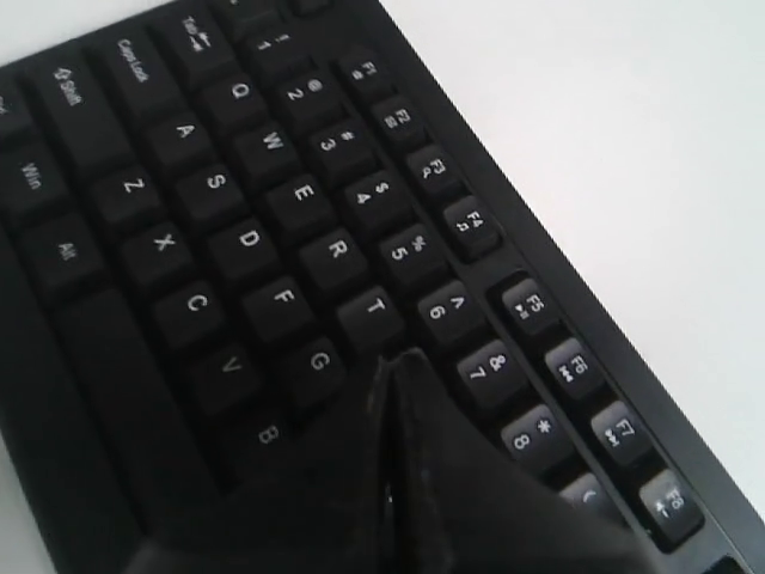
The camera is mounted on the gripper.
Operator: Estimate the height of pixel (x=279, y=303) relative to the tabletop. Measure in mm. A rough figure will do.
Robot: roughly 20 mm
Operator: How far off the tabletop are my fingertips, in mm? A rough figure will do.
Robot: roughly 42 mm
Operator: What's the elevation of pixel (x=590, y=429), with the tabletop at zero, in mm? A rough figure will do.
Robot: roughly 25 mm
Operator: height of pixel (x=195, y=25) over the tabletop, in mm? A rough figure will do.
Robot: roughly 17 mm
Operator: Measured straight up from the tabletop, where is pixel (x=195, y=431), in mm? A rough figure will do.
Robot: roughly 17 mm
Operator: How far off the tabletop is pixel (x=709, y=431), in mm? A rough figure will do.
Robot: roughly 0 mm
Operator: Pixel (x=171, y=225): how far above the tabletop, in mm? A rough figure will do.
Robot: roughly 18 mm
